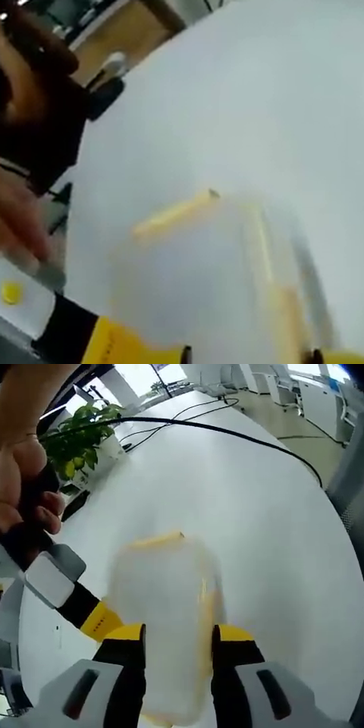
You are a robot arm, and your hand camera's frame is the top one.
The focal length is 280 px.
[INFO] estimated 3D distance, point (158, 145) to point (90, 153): 18.2 centimeters
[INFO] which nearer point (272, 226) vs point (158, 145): Point (272, 226)
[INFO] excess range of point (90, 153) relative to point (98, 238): 12.9 centimeters
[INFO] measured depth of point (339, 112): 20.2 centimeters
